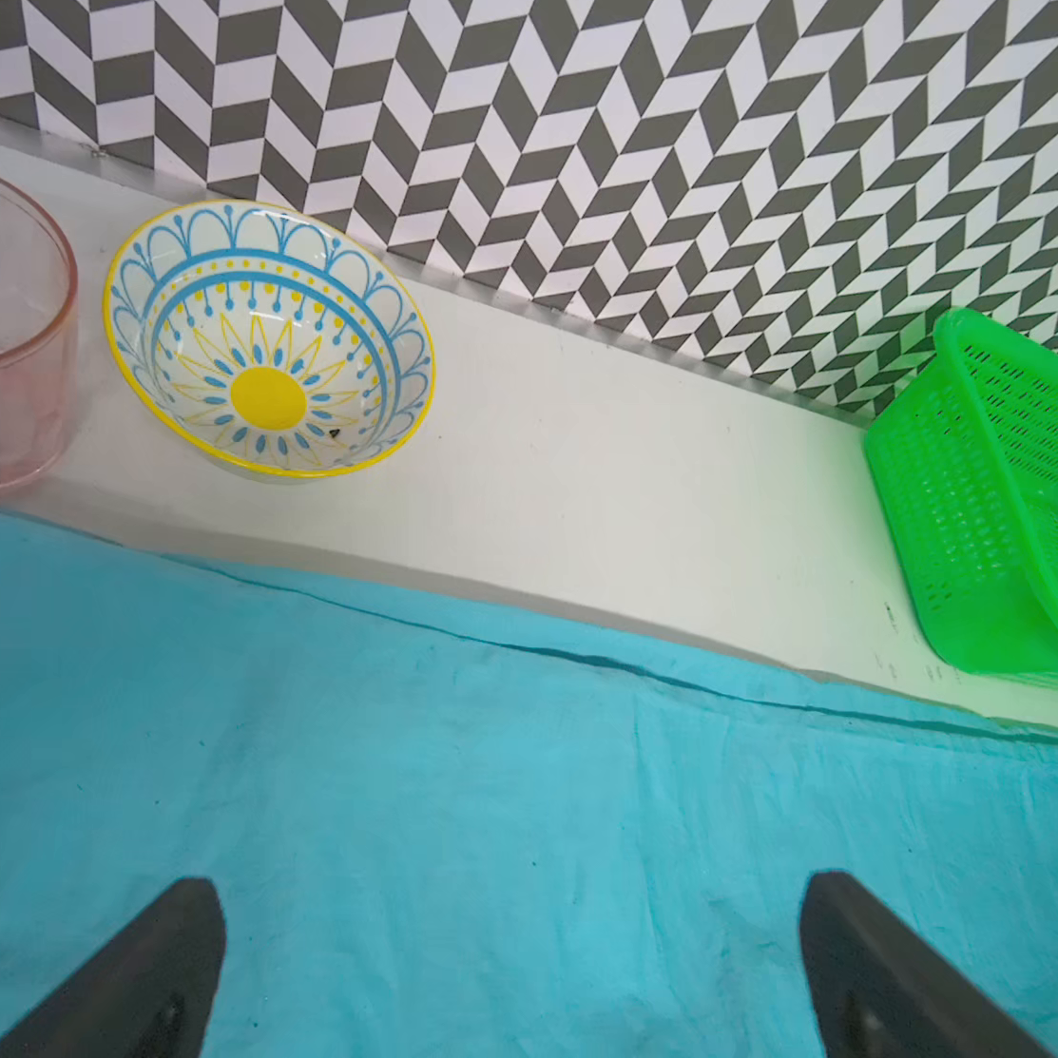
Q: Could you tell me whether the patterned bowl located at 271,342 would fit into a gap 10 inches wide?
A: yes
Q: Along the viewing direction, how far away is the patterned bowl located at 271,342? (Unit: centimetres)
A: About 31.2 centimetres.
